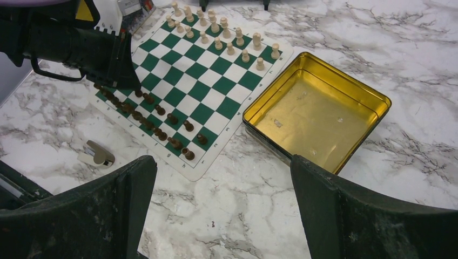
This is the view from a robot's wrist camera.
**Which side would I find the board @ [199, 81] on relative to my fingers, left or right?**
left

**How far forward of the tool tip is the board, along the tool axis in cm?**
roughly 30.9 centimeters

